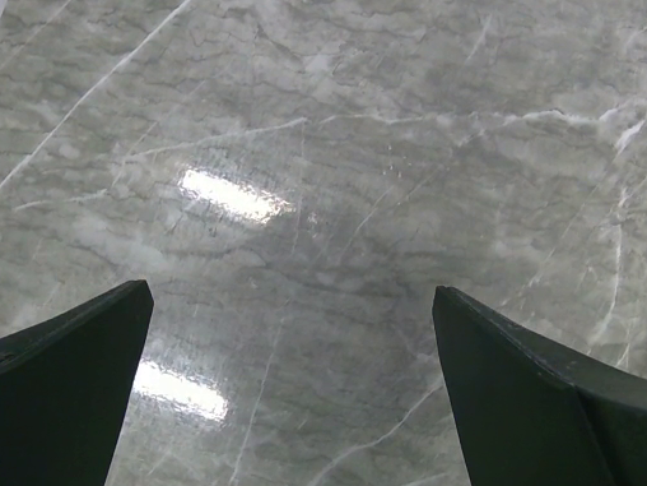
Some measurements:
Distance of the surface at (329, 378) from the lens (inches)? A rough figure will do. Approx. 10 inches
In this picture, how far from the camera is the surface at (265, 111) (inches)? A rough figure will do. Approx. 10 inches
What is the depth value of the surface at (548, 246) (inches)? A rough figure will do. Approx. 10 inches
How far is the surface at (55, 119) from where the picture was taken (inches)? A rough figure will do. Approx. 10 inches
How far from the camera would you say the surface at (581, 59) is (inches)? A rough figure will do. Approx. 10 inches
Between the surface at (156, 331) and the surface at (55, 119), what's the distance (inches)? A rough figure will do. Approx. 5 inches
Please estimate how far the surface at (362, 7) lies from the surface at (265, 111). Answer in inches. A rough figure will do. Approx. 3 inches
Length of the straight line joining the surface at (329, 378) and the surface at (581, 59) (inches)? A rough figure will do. Approx. 8 inches
